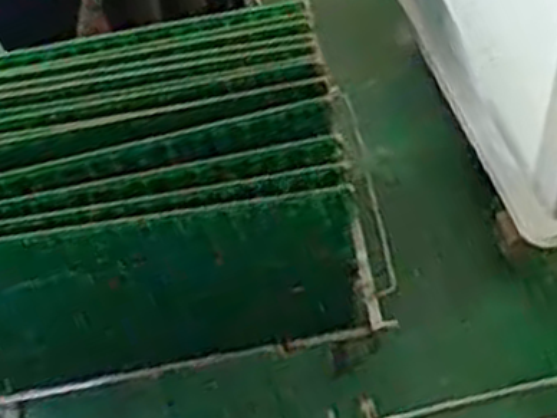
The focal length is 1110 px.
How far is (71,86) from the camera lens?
1.440m

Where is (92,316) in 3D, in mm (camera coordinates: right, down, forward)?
(-252, 146, 1517)

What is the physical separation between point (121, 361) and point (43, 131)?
0.334 m

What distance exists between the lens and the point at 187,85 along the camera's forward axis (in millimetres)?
1435

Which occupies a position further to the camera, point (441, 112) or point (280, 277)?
point (441, 112)

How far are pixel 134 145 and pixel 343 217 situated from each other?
0.991 feet

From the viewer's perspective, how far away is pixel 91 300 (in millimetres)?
1509

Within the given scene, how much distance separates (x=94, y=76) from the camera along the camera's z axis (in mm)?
1444

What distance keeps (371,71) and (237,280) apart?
0.687 metres

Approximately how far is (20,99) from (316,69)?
0.380 metres

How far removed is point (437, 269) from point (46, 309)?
650 millimetres

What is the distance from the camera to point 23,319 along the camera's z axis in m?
1.502

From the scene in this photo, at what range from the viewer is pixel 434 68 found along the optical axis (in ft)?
6.256

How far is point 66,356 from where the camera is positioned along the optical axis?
4.979ft

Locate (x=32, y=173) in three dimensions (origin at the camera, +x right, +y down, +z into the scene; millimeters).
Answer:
(-307, -45, 1403)

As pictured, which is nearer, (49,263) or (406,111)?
(49,263)

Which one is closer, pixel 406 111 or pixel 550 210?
pixel 550 210

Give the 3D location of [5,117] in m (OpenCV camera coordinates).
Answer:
(-0.347, -0.116, 1.431)

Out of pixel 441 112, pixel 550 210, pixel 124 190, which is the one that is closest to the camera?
pixel 124 190

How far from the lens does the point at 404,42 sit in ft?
6.611

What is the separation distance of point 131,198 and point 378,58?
846 millimetres

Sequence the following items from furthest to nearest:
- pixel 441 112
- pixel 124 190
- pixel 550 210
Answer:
pixel 441 112 → pixel 550 210 → pixel 124 190

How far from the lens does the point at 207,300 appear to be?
153.0cm
